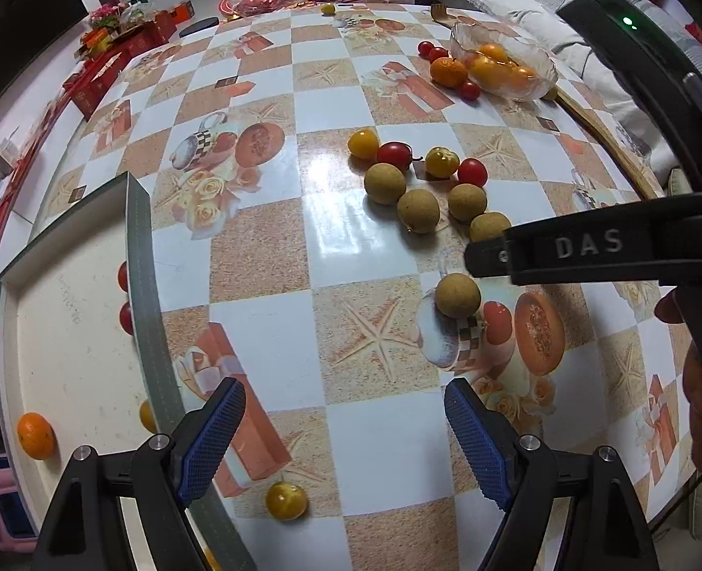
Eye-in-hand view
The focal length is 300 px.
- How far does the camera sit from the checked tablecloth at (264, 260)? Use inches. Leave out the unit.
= 7.1
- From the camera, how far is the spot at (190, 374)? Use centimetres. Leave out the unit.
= 15.5
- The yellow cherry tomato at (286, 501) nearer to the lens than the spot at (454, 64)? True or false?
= True
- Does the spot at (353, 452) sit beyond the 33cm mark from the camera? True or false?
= False
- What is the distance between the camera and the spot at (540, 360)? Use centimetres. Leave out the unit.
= 15.6
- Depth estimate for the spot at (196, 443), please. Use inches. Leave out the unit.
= 2.7
